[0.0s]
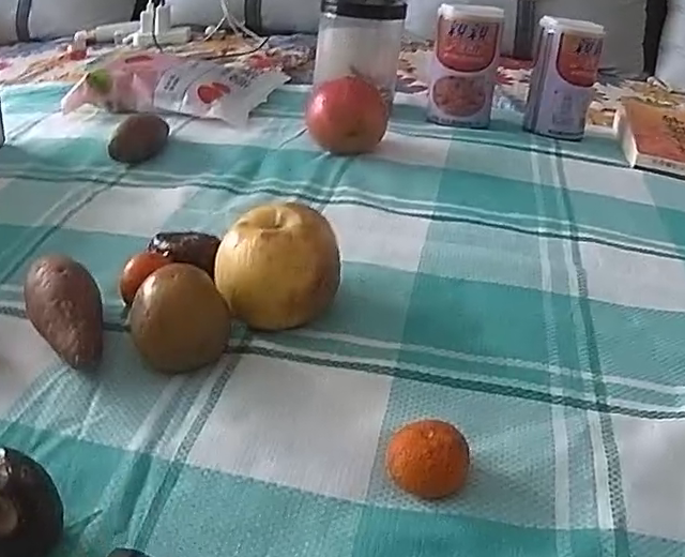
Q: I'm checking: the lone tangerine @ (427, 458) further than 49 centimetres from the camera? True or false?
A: false
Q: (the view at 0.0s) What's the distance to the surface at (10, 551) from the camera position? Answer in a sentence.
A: The surface at (10, 551) has a depth from the camera of 19.9 centimetres.
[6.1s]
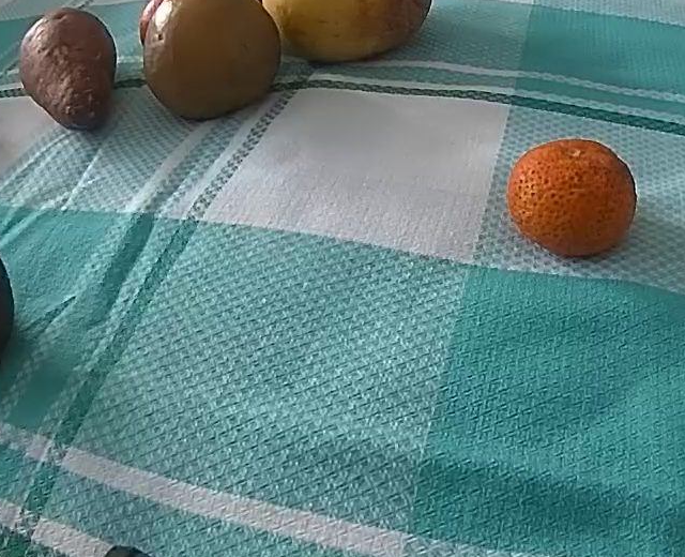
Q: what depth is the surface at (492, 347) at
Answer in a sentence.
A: The surface at (492, 347) sits 13.6 centimetres from the camera.
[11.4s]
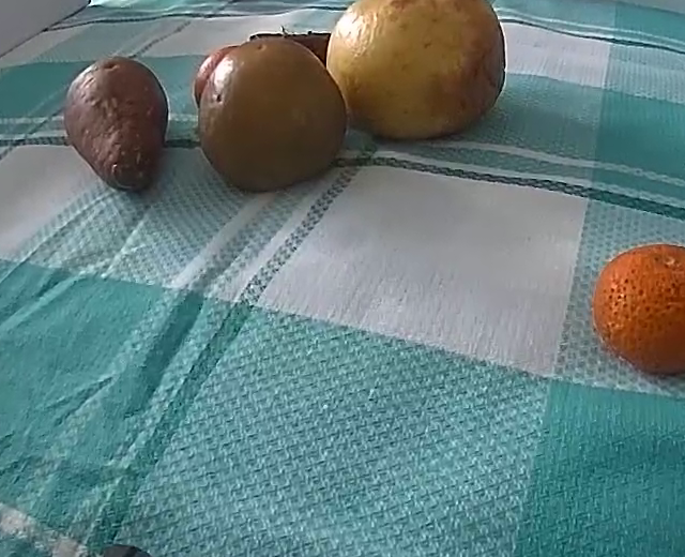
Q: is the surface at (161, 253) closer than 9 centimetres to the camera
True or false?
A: false
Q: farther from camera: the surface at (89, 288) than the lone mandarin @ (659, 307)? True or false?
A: true
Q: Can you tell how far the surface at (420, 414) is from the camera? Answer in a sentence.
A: Seen from the camera, the surface at (420, 414) lies at a depth of 13.3 centimetres.
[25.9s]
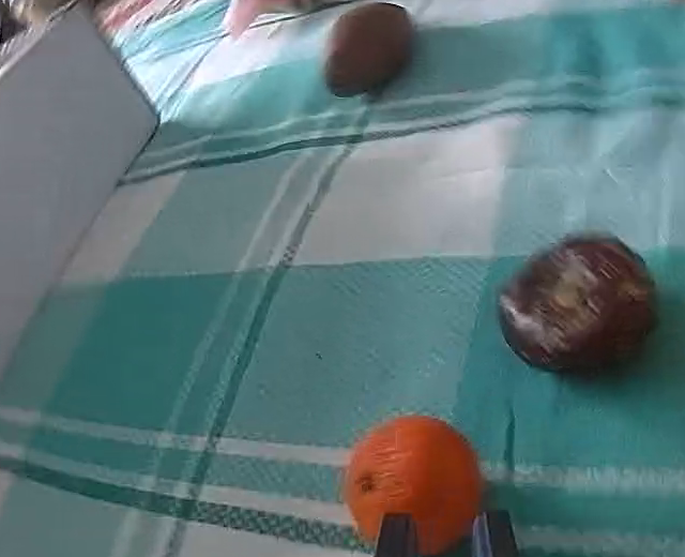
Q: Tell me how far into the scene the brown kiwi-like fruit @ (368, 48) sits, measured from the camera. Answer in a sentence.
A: The z-distance from the camera to the brown kiwi-like fruit @ (368, 48) is 30.2 centimetres.
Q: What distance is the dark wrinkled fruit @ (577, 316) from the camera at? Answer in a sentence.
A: The camera is separated from the dark wrinkled fruit @ (577, 316) by 15.0 centimetres.
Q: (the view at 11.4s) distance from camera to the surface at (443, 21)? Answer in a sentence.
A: Relative to the camera, the surface at (443, 21) sits at a depth of 20.7 centimetres.
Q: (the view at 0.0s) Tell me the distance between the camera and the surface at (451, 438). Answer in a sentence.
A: The distance from the camera to the surface at (451, 438) is 24.0 centimetres.
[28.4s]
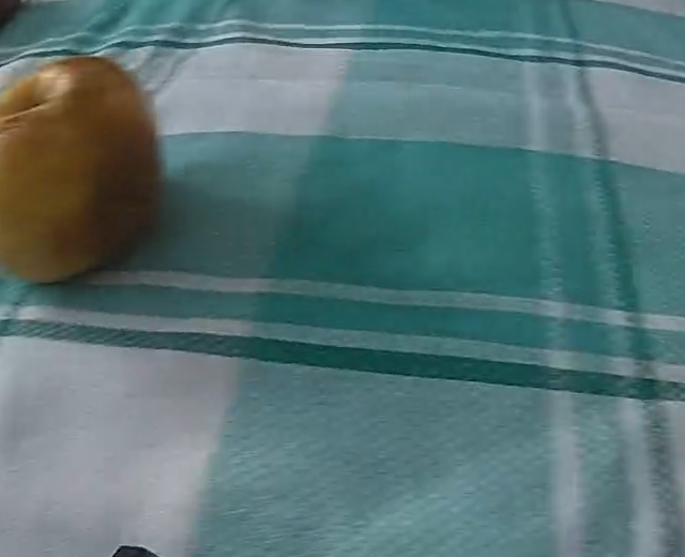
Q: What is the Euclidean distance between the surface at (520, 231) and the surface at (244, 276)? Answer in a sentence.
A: Taking depth into account, the surface at (520, 231) and the surface at (244, 276) are 7.9 centimetres apart.
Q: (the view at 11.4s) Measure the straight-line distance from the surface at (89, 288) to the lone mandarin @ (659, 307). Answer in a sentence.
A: The estimated distance from the lone mandarin @ (659, 307) to the surface at (89, 288) is 14.8 centimetres.
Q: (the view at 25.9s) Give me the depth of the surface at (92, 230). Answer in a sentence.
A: The camera is separated from the surface at (92, 230) by 35.0 centimetres.
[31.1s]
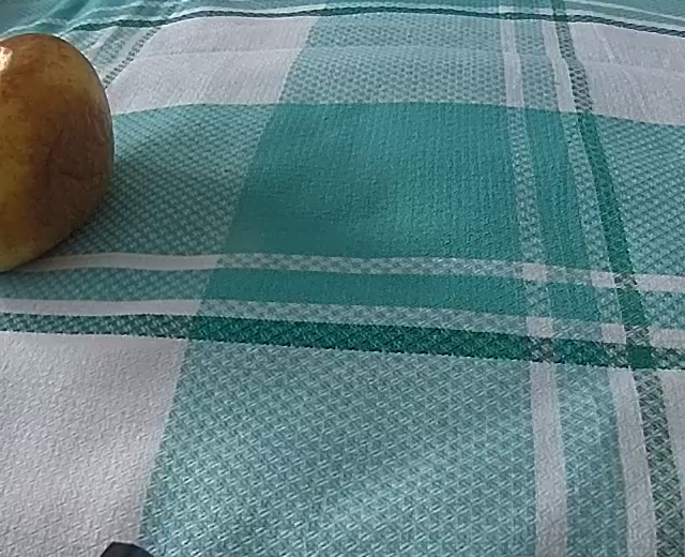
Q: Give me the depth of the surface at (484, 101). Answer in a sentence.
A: The z-distance from the camera to the surface at (484, 101) is 20.5 centimetres.
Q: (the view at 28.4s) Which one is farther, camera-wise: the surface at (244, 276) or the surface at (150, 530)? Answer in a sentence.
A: Of the surface at (244, 276) and the surface at (150, 530), the one with the larger depth is the surface at (244, 276).
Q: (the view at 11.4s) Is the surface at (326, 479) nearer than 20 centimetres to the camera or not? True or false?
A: true
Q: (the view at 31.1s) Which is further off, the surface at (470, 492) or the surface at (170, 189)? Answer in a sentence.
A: Of the two, the surface at (470, 492) and the surface at (170, 189), the farther is the surface at (170, 189).
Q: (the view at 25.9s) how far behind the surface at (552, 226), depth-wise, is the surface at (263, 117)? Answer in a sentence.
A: The depth of the surface at (263, 117) exceeds that of the surface at (552, 226) by 14.2 centimetres.
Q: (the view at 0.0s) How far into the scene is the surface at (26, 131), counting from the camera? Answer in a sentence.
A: The surface at (26, 131) is at a depth of 62.3 centimetres.
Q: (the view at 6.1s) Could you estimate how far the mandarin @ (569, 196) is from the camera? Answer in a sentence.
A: The camera depth at the mandarin @ (569, 196) is 14.3 centimetres.
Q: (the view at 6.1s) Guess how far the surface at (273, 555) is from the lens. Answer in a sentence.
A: Measured from the camera, the surface at (273, 555) is 10.9 centimetres away.
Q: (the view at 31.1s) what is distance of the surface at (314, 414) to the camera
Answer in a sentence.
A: Along the camera's viewing axis, the surface at (314, 414) is 12.9 centimetres out.
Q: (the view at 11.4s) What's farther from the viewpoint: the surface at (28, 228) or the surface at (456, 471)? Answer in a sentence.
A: Of the two, the surface at (28, 228) and the surface at (456, 471), the farther is the surface at (28, 228).
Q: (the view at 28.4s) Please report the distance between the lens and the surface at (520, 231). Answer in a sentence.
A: The depth of the surface at (520, 231) is 18.6 centimetres.
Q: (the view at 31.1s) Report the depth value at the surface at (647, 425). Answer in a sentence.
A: The surface at (647, 425) is at a depth of 11.8 centimetres.
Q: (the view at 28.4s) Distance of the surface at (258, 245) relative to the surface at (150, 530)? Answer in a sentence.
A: Taking depth into account, the surface at (150, 530) and the surface at (258, 245) are 8.8 centimetres apart.
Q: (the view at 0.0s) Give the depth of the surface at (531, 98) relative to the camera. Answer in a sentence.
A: The range from the camera to the surface at (531, 98) is 62.7 centimetres.
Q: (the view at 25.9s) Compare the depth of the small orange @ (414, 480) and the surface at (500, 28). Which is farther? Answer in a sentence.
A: In terms of distance to the camera, between the small orange @ (414, 480) and the surface at (500, 28) the larger belongs to the surface at (500, 28).
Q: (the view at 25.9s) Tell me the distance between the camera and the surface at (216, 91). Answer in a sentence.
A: The surface at (216, 91) sits 40.8 centimetres from the camera.
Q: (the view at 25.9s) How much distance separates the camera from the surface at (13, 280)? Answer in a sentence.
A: The range from the camera to the surface at (13, 280) is 31.3 centimetres.
